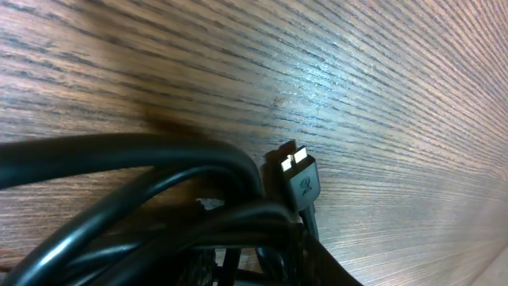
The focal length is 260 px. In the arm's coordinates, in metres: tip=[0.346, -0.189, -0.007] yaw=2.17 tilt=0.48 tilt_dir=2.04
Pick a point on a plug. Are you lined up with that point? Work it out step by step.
Plug: at (298, 171)
Spot straight below the gripper: (251, 235)
Gap right in the picture ≈ 0.020 m
Gap up in the picture ≈ 0.020 m
Picture right, in the arm's axes = (cos(yaw), sin(yaw)) = (cos(2.17), sin(2.17)) = (-0.564, 0.826)
Picture up, in the arm's axes = (-sin(yaw), cos(yaw)) = (-0.826, -0.564)
Move = gap right × picture right + gap up × picture up = 0.020 × (-0.564, 0.826) + 0.020 × (-0.826, -0.564) = (-0.028, 0.005) m
Target = tip + move = (0.346, -0.189) + (-0.028, 0.005) = (0.318, -0.184) m
Length of the move = √((-0.028)² + 0.005²) = 0.028 m
Lined up (within 0.02 m)? 0.028 ≥ 0.02, so no
